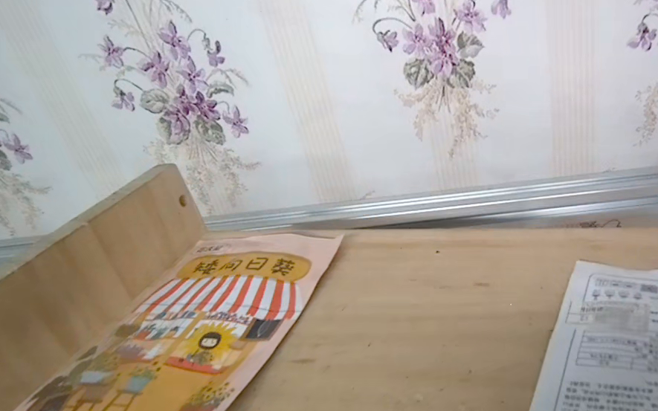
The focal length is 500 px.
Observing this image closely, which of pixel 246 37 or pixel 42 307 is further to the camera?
pixel 246 37

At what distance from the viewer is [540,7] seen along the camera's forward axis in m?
0.386

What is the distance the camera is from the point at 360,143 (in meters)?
0.485

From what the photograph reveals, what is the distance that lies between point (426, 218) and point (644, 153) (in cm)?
21.1

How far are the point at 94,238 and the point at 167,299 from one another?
1.92 inches

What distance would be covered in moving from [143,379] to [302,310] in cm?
7.9

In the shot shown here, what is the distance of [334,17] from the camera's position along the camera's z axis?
0.443 m

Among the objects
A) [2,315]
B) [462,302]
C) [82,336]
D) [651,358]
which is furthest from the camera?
[82,336]

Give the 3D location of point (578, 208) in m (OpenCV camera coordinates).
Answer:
(0.227, 0.000, 0.421)

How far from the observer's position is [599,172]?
423 mm

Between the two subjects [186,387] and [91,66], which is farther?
[91,66]

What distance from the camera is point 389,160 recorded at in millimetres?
483

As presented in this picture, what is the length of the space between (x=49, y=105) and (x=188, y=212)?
0.227 metres

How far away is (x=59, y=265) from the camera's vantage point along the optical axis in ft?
1.048

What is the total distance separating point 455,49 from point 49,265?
1.010 feet

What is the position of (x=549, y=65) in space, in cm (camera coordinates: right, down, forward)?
(18.4, -11.2, 40.2)

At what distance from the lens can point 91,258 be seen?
0.335m

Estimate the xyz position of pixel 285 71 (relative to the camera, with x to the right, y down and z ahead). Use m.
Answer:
(-0.030, -0.106, 0.476)

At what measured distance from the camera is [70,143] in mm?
565

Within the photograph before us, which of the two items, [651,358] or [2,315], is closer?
[651,358]

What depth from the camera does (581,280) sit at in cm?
23.5

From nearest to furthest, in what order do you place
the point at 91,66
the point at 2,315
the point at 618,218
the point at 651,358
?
the point at 651,358
the point at 2,315
the point at 618,218
the point at 91,66

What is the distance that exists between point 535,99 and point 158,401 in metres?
0.345
